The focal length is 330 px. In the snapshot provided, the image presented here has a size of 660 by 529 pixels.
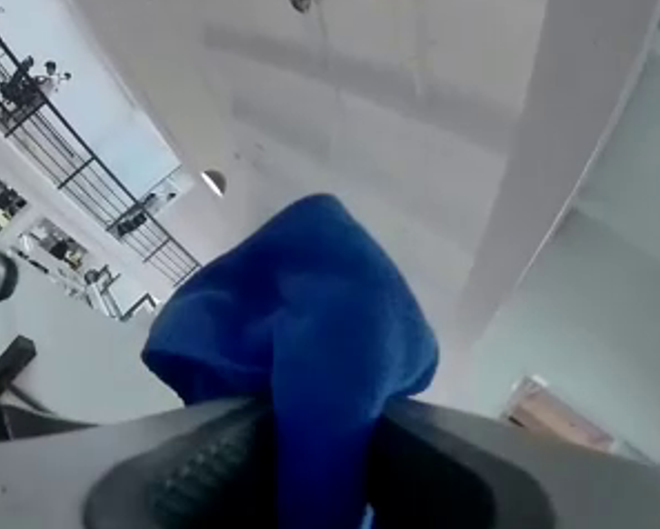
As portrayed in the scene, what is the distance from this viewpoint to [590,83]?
22.08 inches

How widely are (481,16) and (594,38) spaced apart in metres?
1.779

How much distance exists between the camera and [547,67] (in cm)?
60.7

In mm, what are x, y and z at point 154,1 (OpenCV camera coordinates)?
(-2300, -3367, 3280)

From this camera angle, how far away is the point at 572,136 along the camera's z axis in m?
0.696

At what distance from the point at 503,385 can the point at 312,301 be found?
2.901 meters

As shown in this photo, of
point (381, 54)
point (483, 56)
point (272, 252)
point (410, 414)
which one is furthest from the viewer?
point (381, 54)

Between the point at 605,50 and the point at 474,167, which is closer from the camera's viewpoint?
the point at 605,50

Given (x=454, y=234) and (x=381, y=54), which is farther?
(x=454, y=234)

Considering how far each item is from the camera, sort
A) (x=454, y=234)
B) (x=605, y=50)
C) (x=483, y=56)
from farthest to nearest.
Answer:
(x=454, y=234) > (x=483, y=56) > (x=605, y=50)

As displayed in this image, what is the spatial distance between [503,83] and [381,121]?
1.241m

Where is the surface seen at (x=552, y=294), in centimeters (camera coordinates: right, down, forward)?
(190.6, 28.9, 259.6)

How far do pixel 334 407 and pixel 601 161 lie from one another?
8.814ft

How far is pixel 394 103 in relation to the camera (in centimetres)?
275.1

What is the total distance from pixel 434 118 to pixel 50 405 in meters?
3.674

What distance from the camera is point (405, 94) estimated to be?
2611 millimetres

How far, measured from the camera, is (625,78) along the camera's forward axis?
0.493 m

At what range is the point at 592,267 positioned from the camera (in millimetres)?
2396

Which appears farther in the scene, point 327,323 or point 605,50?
point 605,50

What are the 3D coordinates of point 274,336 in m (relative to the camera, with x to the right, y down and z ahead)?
(-0.017, 0.023, 0.104)

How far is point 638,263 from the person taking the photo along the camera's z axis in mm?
2265

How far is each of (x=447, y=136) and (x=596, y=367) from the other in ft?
7.371

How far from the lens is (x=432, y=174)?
3084mm
